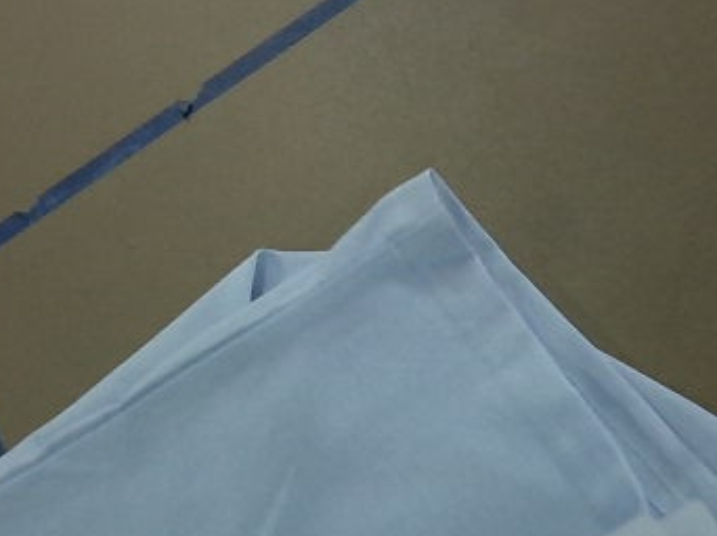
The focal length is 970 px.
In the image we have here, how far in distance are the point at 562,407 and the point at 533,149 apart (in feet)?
0.321

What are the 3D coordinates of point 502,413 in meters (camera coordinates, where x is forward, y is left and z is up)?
(0.301, -0.045, -0.045)

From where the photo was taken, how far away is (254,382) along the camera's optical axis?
1.058 feet

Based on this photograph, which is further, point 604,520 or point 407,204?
point 407,204

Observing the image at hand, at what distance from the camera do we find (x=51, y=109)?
404mm

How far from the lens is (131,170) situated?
38.0 centimetres

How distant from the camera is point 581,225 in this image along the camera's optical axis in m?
0.328

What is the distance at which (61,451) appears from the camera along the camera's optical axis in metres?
0.328

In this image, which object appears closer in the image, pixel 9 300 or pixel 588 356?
pixel 588 356

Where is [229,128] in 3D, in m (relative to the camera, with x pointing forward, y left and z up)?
(0.378, 0.050, 0.054)

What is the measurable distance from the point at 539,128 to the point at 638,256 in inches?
2.41

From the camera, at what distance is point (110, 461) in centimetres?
32.2

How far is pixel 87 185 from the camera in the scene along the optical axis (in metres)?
0.381

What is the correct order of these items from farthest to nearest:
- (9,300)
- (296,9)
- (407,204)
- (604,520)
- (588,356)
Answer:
(296,9) > (9,300) > (407,204) > (588,356) > (604,520)

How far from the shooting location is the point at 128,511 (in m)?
0.313

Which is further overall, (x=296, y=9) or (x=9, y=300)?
(x=296, y=9)

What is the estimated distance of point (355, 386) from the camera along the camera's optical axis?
12.40 inches

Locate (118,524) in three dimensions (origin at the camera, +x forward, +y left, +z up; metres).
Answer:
(0.312, 0.078, -0.084)

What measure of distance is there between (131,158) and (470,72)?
0.136 m

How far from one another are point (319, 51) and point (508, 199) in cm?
10.3

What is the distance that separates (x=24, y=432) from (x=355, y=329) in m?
0.122

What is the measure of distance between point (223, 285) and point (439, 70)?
115mm

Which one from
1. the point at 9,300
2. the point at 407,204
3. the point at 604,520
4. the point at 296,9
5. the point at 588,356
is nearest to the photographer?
the point at 604,520
